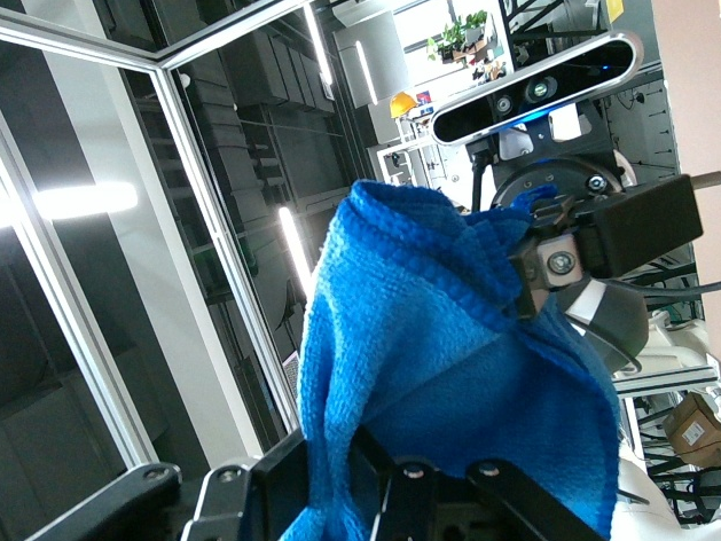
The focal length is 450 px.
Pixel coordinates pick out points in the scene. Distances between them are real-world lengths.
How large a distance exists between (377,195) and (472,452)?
8.6cm

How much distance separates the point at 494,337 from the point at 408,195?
0.05 meters

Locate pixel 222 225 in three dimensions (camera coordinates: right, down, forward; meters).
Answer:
(-0.382, -0.126, 1.233)

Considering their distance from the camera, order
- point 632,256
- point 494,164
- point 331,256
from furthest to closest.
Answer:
point 494,164 > point 632,256 > point 331,256

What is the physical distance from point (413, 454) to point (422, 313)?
0.151 feet

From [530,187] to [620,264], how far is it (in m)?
0.13

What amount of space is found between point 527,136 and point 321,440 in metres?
0.23

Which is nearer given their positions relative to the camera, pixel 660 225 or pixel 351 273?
pixel 351 273

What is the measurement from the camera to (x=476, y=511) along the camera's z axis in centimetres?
9.7

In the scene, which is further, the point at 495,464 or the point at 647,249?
the point at 647,249

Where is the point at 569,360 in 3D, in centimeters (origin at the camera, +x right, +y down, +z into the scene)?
(6.7, 2.9, 14.2)

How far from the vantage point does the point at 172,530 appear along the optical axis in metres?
0.10

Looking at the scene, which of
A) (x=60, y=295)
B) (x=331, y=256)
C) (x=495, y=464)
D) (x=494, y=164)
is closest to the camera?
(x=495, y=464)

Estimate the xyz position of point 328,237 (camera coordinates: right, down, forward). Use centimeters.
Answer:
(-0.9, -1.0, 13.0)

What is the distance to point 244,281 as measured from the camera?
1272 millimetres

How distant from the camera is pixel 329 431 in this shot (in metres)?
0.12

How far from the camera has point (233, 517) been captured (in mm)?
90

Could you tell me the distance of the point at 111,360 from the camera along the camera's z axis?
788 mm

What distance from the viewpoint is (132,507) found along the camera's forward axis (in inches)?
3.76

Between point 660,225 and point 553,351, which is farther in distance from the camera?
point 660,225

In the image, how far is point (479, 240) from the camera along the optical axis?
136mm

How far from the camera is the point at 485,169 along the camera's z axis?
0.30m

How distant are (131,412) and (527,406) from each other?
0.83m
